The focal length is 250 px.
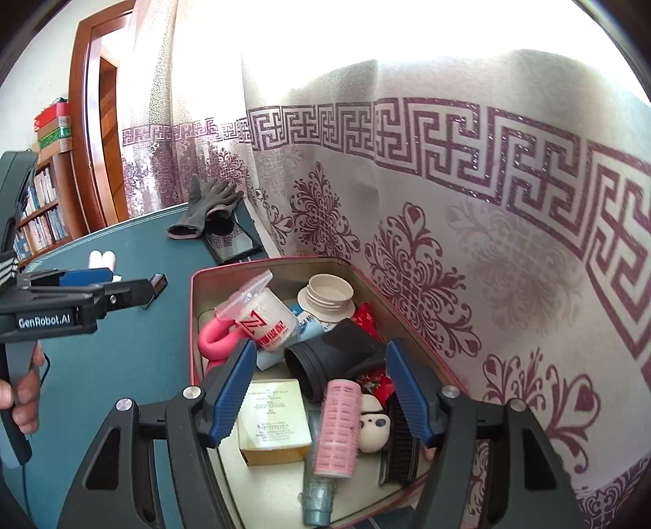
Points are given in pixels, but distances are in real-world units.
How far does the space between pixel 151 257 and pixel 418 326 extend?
44.6 centimetres

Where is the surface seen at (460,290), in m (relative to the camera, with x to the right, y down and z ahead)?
(0.088, 0.008, 0.141)

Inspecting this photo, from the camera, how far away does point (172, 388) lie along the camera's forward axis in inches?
7.79

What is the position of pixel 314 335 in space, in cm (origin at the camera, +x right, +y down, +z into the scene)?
(-0.6, 4.9, 21.3)

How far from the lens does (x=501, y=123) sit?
0.247ft

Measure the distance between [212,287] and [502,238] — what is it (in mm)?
257

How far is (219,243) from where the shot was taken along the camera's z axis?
15.81 inches

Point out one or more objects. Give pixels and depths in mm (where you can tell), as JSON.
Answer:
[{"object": "pink roller", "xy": [338, 427], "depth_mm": 138}, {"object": "bagged tape roll", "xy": [264, 313], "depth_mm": 185}, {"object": "bookshelf", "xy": [41, 211]}, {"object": "black cup", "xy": [325, 361], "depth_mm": 176}, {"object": "black brush", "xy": [401, 443], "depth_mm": 153}, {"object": "cream carton", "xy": [274, 418], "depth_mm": 137}]

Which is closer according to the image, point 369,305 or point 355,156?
point 355,156

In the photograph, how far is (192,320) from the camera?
0.588ft

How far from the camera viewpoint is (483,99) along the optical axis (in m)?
0.076

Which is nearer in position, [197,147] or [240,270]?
[240,270]

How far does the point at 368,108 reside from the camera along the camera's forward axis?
16.3cm

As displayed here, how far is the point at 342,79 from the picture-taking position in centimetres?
16.9

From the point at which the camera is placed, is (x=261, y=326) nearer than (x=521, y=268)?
No

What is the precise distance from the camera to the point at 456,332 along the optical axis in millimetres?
156

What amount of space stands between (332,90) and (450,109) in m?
0.143

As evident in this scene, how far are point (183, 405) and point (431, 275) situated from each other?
160 mm
